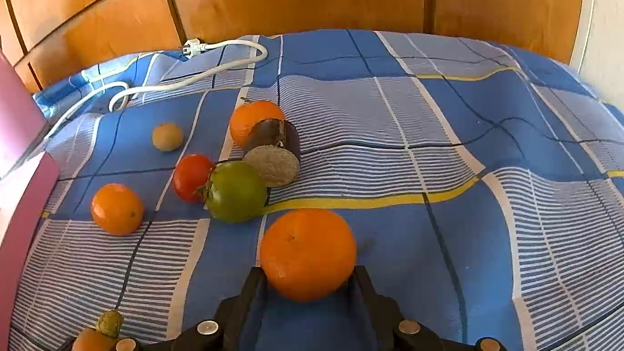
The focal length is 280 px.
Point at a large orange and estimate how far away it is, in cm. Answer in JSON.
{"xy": [309, 248], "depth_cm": 10.4}
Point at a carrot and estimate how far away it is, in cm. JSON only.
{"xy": [92, 344], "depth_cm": 8.5}
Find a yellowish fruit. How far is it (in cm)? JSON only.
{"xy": [168, 136], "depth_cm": 20.2}
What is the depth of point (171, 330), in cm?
11.2
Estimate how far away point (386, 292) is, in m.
0.12
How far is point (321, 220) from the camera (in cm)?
11.2
